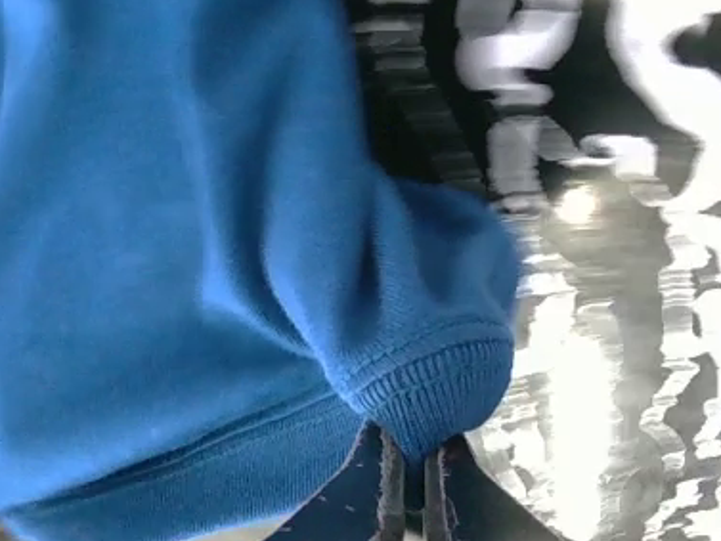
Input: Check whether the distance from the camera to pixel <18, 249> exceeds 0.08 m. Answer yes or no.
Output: Yes.
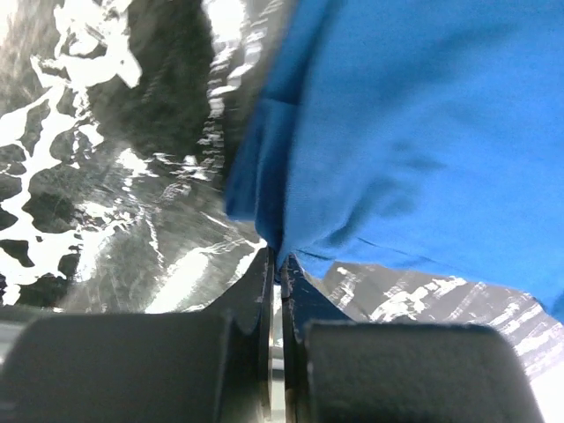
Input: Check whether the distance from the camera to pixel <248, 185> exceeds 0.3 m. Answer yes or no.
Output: No.
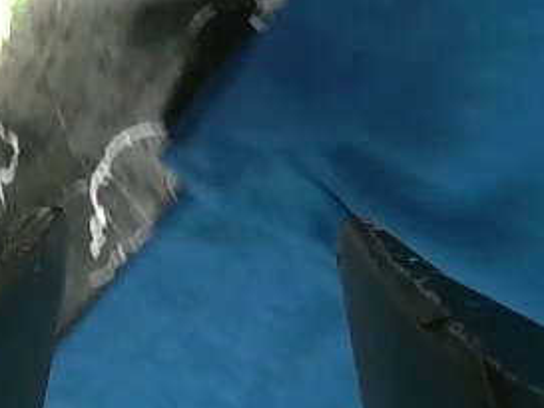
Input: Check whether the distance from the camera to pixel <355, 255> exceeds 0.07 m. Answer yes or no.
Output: Yes.
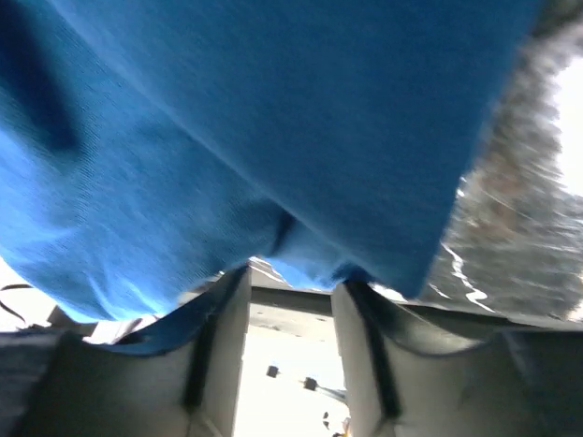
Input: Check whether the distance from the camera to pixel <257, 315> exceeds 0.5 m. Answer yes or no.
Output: No.
